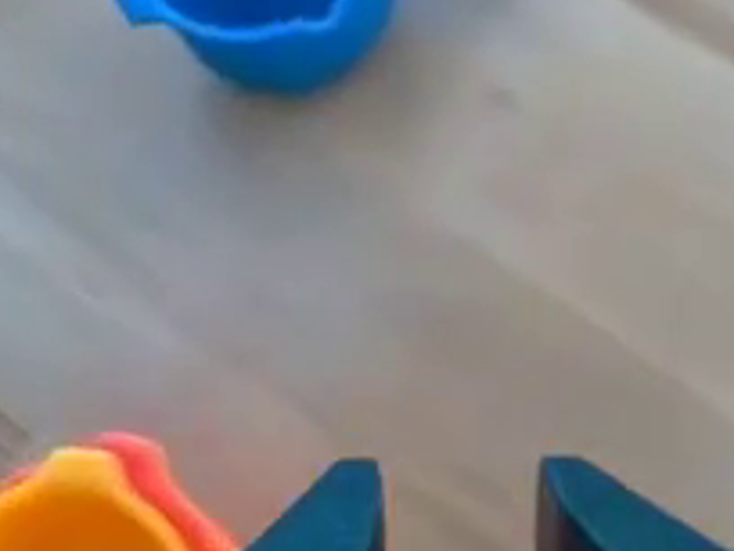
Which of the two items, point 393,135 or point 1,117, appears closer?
point 393,135

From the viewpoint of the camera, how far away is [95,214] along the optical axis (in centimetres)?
36.5

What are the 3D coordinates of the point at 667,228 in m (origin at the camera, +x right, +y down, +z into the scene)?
(0.084, -0.013, 0.329)

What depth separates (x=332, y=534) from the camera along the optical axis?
0.09 meters

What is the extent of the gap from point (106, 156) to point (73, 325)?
0.184ft

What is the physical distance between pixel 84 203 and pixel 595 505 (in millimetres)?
297

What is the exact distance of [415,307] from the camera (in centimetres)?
33.6

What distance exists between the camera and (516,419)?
320 millimetres

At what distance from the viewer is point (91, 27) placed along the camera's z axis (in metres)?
0.39

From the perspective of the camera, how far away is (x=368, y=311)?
13.31 inches

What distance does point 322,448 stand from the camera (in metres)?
0.33

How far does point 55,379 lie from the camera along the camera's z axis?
349 millimetres

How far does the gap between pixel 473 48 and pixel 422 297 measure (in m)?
0.08

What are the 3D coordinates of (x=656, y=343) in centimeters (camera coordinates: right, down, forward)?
(7.9, 1.9, 31.9)

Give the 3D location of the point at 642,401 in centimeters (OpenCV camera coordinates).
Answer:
(7.4, 3.4, 31.5)

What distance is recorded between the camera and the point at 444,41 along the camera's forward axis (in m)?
0.36

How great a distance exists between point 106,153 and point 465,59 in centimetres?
11.7

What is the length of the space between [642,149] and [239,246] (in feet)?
0.40

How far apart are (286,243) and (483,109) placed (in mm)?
71
